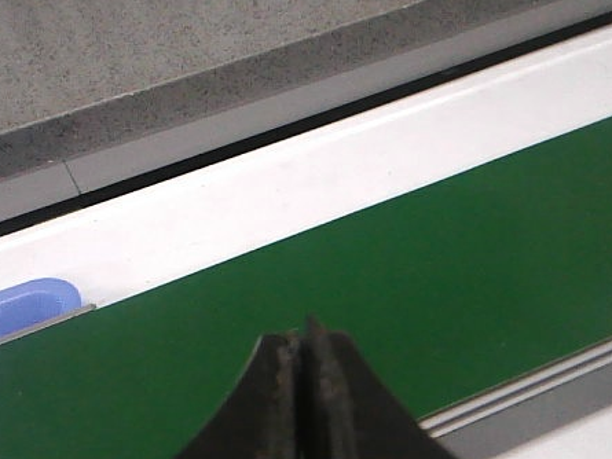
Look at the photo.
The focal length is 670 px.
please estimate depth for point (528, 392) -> ~350 millimeters
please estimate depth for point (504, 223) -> ~418 millimeters
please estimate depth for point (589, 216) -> ~410 millimeters
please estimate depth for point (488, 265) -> ~397 millimeters
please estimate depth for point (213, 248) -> ~536 millimeters
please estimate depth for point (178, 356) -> ~383 millimeters
